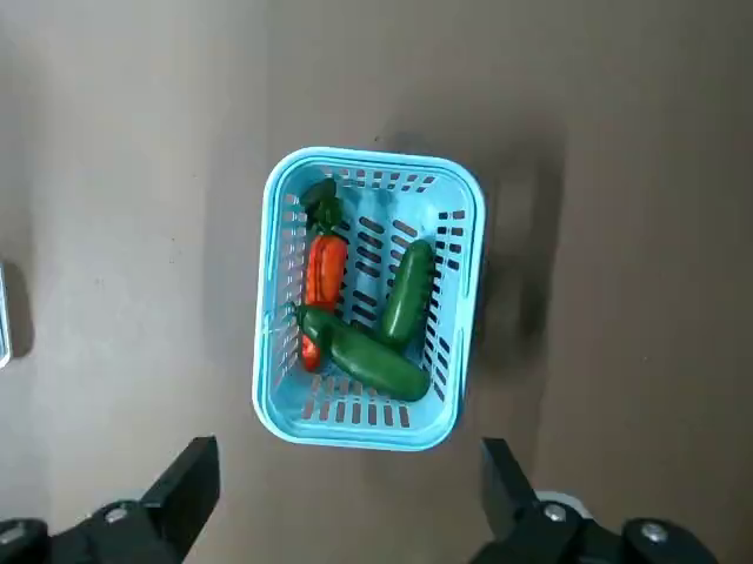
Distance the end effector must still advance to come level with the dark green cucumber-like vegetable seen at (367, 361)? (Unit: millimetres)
The remaining forward travel before the fingers are even with the dark green cucumber-like vegetable seen at (367, 361) is 338 millimetres.

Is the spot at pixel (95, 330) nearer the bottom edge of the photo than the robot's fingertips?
No.

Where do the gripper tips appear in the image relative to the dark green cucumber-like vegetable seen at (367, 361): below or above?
The gripper tips appear below the dark green cucumber-like vegetable seen at (367, 361) in the image.

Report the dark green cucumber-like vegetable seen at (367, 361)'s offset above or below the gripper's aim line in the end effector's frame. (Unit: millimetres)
For the arm to point straight at the dark green cucumber-like vegetable seen at (367, 361), its up/down shift in the end effector's frame is 70 millimetres down.

